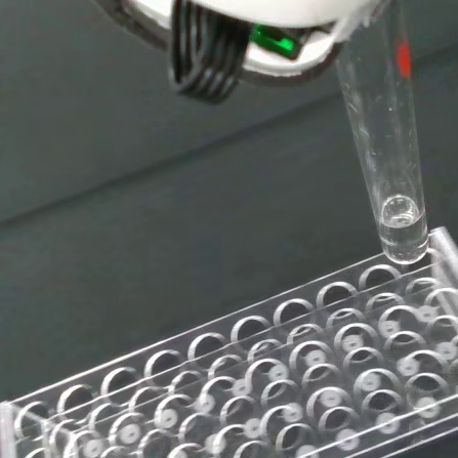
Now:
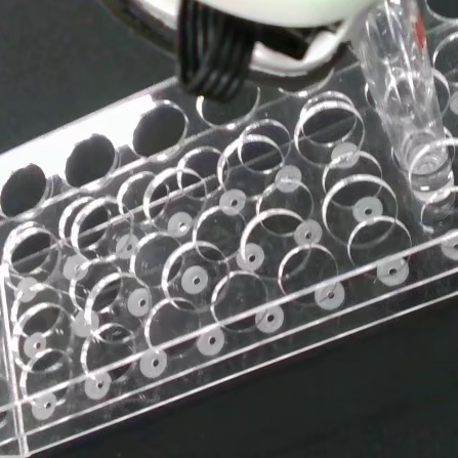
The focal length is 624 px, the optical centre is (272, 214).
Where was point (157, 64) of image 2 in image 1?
[194, 284]
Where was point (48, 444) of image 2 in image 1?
out of view
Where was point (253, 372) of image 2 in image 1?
out of view
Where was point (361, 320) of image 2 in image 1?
out of view
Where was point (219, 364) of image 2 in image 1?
out of view
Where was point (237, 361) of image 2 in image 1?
out of view
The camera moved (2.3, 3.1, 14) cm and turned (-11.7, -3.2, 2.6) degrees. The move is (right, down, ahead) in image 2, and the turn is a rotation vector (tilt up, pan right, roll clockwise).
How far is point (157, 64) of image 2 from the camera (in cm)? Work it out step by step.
Same point in image 1: (194, 284)
Lens distortion: small
Without the rotation = (194, 284) rotated by (11.7, 3.2, -2.6) degrees = (230, 159)
Shift in y = 159 - 64 = 95 px
Pixels from centre = 159 - 214 = -55 px
Depth = (focal length · move down - pixels from centre · move ahead) / shift = (624 · 3.1 - (-55) · 14) / 95 = (1934.4 - (-770)) / 95 = 2704.4 / 95 = 28.5 cm
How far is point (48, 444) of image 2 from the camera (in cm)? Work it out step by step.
Same point in image 1: out of view, so can't triangulate
Estimated depth ≈ 23.9 cm
